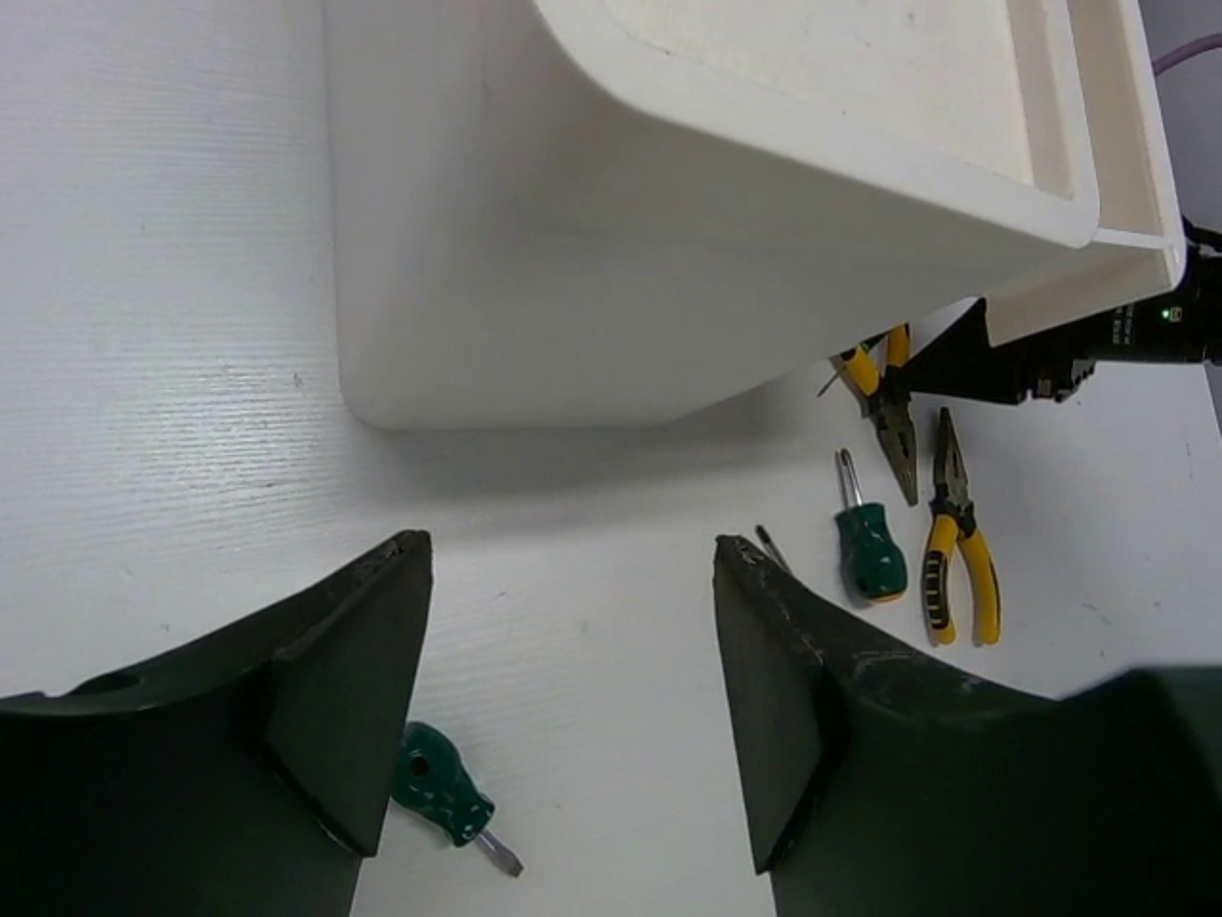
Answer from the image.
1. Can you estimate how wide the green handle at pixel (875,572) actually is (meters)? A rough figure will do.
about 0.03 m
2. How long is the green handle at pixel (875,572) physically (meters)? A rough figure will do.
about 0.06 m
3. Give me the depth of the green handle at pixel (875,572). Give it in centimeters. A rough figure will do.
about 45 cm
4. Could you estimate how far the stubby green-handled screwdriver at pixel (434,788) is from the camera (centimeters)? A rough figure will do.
about 33 cm
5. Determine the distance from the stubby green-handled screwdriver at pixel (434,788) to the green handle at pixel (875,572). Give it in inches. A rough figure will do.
about 11 in
